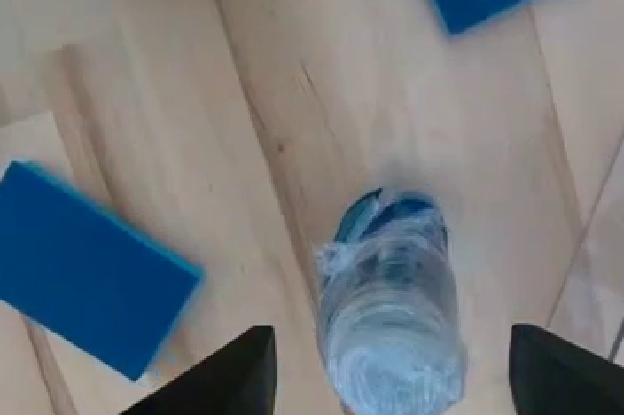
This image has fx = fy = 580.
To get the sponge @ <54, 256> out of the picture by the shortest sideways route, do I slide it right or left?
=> left
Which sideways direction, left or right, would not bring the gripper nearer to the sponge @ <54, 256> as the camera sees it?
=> right
